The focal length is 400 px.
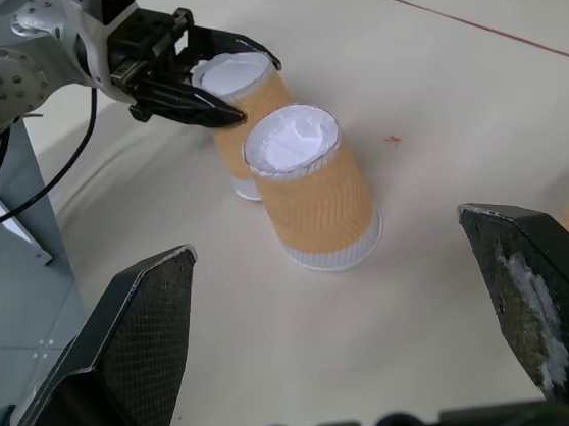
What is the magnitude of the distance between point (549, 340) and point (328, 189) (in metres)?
0.145

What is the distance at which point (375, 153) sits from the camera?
0.293 metres

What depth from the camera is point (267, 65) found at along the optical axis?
26.1cm

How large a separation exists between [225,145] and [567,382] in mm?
244

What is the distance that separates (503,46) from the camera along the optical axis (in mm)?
324

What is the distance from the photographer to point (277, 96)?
0.268 meters

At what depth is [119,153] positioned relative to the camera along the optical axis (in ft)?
1.240

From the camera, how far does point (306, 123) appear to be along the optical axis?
208 millimetres

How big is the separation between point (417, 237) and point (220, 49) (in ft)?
0.634

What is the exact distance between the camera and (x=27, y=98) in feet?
0.946

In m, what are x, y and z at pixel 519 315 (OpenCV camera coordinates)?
(0.045, 0.020, 0.076)

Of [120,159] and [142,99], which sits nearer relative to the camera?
[142,99]

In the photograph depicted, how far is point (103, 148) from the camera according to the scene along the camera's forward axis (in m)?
0.388

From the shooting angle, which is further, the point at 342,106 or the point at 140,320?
the point at 342,106

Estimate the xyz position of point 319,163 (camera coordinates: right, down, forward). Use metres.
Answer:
(0.017, -0.024, 0.196)

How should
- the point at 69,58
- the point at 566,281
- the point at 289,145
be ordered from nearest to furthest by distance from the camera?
the point at 566,281
the point at 289,145
the point at 69,58

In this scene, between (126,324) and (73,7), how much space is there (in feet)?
0.804

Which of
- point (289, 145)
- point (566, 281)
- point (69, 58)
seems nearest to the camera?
point (566, 281)

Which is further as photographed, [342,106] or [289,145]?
[342,106]

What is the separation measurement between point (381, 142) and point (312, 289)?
0.126 meters

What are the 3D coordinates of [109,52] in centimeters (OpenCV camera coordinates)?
(-11.3, -10.4, 26.2)

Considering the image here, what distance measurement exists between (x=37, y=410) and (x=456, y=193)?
251 millimetres

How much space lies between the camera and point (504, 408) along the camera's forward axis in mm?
48
